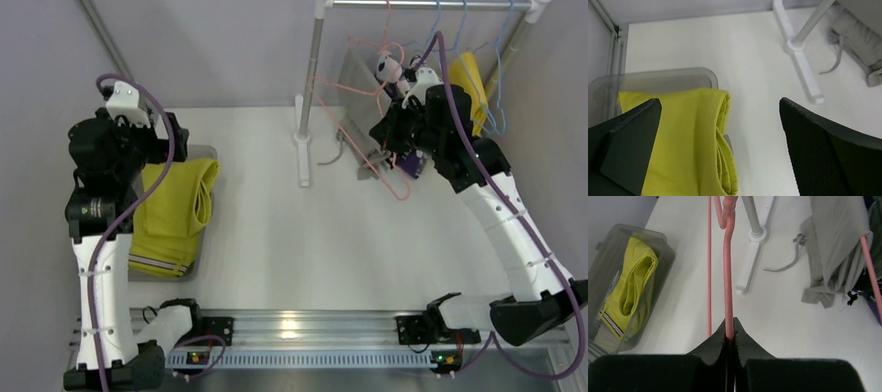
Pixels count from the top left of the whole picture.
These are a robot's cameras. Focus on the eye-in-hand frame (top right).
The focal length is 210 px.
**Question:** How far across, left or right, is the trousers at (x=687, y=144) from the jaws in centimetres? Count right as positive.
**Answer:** -6.4

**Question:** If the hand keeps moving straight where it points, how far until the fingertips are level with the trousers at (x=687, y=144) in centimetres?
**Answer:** 9.0

